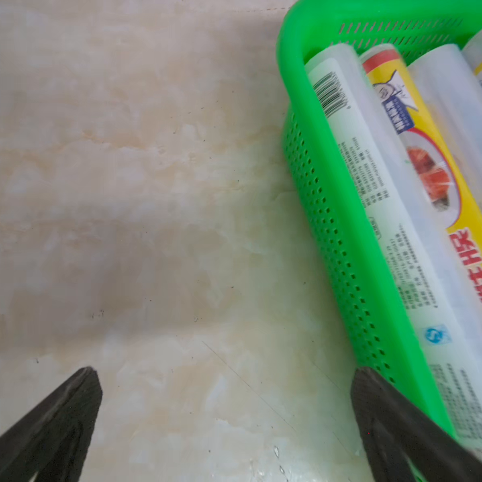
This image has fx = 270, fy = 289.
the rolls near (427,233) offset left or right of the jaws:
11.4cm right
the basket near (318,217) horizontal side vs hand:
Right
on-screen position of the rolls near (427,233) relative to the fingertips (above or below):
Above
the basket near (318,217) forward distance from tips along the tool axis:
11.9cm
